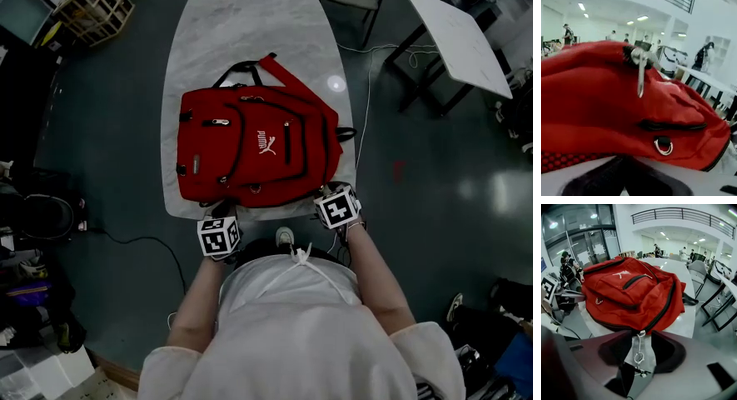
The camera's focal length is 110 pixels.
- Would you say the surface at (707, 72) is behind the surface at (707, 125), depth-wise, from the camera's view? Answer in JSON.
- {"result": true}
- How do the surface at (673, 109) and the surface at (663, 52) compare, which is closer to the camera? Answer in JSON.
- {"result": "surface at (673, 109)"}
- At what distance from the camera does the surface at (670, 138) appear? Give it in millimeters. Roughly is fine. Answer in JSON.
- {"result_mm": 165}
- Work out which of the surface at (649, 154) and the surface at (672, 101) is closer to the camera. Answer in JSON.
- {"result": "surface at (649, 154)"}
